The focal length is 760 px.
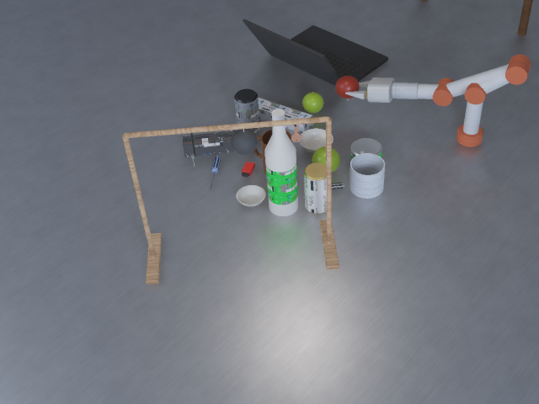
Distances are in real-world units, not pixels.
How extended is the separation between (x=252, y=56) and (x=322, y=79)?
0.268 m

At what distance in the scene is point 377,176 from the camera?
1.938m

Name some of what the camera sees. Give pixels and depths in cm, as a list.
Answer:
- can (247, 107): 212.6 cm

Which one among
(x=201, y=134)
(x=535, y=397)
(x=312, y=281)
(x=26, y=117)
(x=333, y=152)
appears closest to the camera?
(x=535, y=397)

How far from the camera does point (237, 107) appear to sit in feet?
7.027

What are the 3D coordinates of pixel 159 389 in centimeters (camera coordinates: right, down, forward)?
(-23.0, 39.2, 159.9)

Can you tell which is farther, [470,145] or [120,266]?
[470,145]

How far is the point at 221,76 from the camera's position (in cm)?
242.8

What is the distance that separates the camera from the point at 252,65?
246.3cm

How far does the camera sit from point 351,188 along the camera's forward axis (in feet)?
6.545

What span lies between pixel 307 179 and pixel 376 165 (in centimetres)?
22.8

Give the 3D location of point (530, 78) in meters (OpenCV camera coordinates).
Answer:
(0.793, -0.375, 2.325)

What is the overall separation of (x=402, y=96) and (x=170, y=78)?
0.761m

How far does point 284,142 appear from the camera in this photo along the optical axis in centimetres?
181.1

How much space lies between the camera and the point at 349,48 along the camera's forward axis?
8.140ft

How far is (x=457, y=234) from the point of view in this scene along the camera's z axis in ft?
6.143

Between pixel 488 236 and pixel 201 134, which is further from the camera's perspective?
pixel 201 134

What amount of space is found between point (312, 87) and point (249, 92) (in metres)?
0.284
